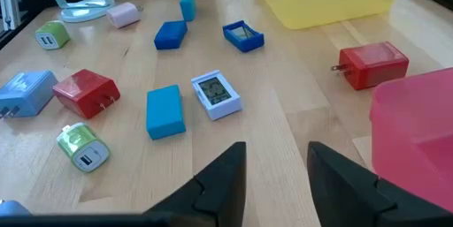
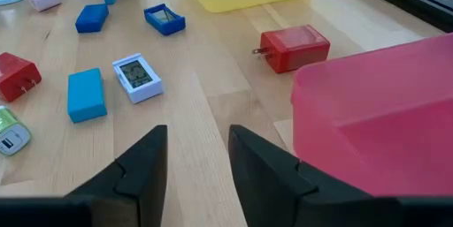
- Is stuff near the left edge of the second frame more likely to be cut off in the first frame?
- No
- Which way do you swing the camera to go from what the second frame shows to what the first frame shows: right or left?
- Left
